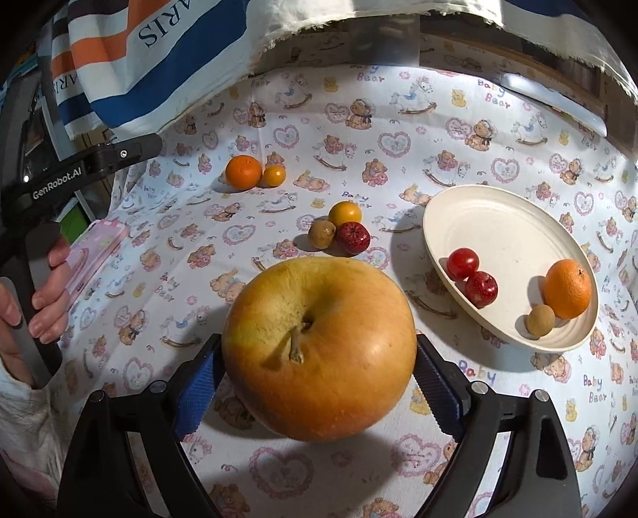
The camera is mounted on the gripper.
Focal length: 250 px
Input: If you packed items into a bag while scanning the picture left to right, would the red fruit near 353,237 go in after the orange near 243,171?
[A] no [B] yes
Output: B
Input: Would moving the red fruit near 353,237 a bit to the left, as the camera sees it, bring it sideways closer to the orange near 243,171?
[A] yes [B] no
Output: A
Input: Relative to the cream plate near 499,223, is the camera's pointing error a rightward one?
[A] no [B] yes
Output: A
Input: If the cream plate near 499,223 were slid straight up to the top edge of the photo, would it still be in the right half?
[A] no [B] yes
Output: B
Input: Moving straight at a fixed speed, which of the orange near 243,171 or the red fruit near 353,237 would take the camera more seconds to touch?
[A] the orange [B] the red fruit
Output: A
